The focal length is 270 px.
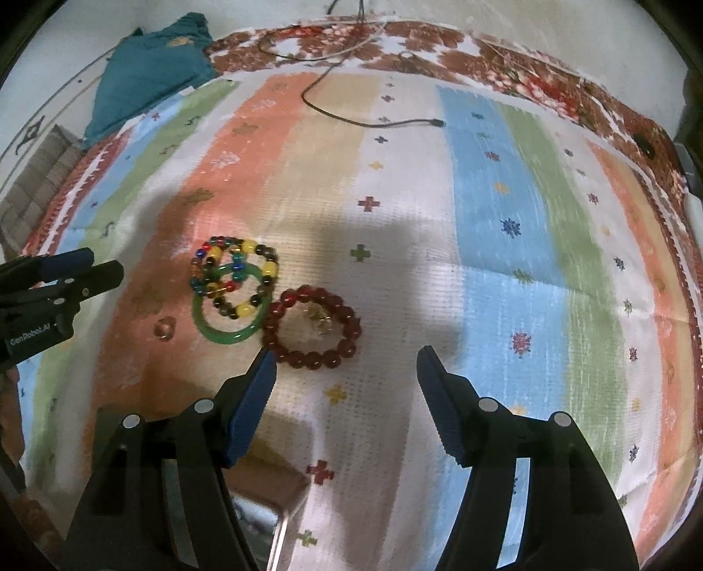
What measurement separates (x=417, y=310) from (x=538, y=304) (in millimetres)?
112

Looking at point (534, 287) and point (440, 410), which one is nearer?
point (440, 410)

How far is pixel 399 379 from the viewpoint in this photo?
17.7 cm

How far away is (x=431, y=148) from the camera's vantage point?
0.918 ft

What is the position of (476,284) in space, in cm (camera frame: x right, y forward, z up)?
(10.1, 20.0, 0.3)

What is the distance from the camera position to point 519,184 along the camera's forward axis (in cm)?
25.6

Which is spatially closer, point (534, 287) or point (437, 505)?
point (437, 505)

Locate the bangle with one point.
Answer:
(220, 336)

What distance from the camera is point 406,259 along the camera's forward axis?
0.698 feet

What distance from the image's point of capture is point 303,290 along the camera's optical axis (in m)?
0.209

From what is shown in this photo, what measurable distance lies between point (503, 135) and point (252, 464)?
1.548ft

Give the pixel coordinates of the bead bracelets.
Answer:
(251, 246)

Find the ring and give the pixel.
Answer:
[165,327]

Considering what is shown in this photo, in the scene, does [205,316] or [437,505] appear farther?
[205,316]

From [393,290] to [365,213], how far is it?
0.078 metres

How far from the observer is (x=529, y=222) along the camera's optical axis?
230 millimetres

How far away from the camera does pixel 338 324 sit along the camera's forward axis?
196mm

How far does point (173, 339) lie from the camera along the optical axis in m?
0.190

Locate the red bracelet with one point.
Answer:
(308, 290)

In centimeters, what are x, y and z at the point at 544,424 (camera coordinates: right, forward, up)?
(6.3, 6.3, -4.5)
